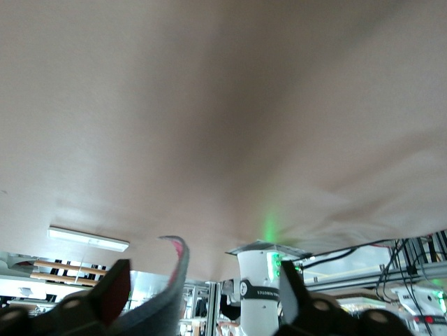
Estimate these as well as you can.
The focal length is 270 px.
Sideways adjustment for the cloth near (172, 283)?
I need to move sideways to line up with the cloth near (172, 283), and the move is 2.2 cm left.

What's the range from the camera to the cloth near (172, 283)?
The cloth near (172, 283) lies at roughly 16.5 cm from the camera.

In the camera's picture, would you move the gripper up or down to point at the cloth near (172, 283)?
In the camera picture, the vertical way to aim at the cloth near (172, 283) is down.

